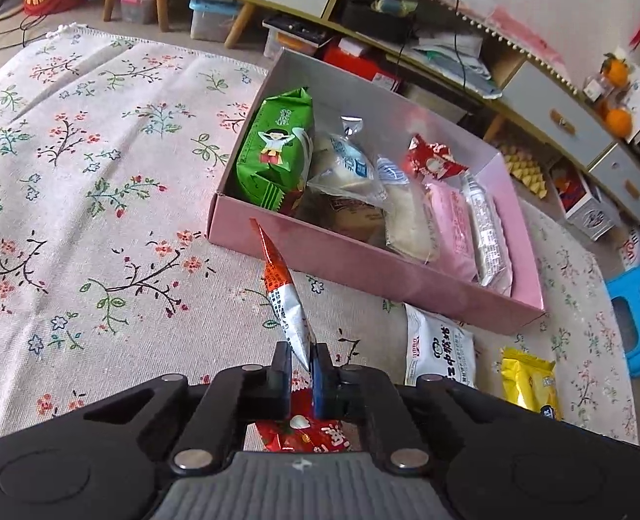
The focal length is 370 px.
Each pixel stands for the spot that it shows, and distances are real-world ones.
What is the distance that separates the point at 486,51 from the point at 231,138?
1.044 metres

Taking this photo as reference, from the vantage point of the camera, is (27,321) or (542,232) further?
(542,232)

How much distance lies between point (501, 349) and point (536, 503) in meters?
0.250

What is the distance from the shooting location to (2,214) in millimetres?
163

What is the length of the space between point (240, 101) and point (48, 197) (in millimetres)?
180

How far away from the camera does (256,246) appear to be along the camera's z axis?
20.9 centimetres

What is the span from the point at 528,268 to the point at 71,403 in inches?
13.00

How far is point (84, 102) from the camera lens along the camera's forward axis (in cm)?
23.2

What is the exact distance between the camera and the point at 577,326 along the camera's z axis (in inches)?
12.91

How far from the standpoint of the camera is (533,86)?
84.6 cm

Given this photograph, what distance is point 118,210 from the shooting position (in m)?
0.200

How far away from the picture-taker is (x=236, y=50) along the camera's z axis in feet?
3.062

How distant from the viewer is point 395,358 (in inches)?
8.69

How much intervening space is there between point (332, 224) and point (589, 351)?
33.1 cm

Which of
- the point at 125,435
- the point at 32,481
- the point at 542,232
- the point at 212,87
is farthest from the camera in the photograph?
the point at 542,232

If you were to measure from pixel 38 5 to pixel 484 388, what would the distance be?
1504 mm

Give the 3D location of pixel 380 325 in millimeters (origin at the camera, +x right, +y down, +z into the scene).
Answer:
(39, 42, 230)

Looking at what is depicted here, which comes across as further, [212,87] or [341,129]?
[341,129]

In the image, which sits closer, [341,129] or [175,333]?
[175,333]

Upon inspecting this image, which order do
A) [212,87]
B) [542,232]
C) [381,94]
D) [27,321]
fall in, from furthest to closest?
1. [542,232]
2. [381,94]
3. [212,87]
4. [27,321]

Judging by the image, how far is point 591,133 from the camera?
0.902 meters

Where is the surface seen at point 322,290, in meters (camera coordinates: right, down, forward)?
(0.002, 0.019, 0.227)

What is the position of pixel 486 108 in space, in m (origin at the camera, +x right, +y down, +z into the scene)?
(0.546, -0.493, 1.036)
